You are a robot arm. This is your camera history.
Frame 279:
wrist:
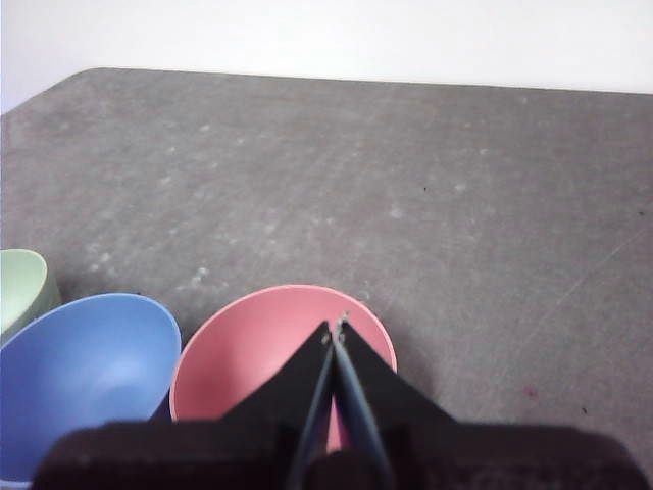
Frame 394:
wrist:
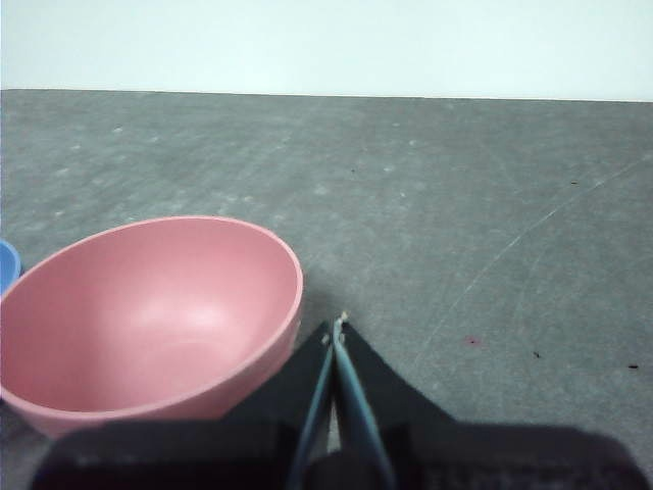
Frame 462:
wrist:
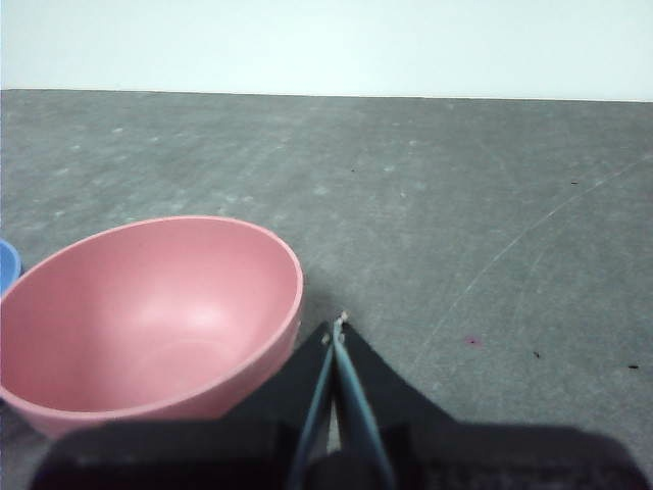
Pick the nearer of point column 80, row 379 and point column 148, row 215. point column 80, row 379
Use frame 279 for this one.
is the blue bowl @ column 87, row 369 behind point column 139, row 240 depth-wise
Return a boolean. false
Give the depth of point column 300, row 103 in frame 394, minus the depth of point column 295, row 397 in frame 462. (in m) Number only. 0.641
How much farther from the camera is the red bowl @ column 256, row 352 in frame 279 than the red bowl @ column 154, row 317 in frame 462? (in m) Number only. 0.071
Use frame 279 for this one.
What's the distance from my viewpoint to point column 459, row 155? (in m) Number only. 0.591
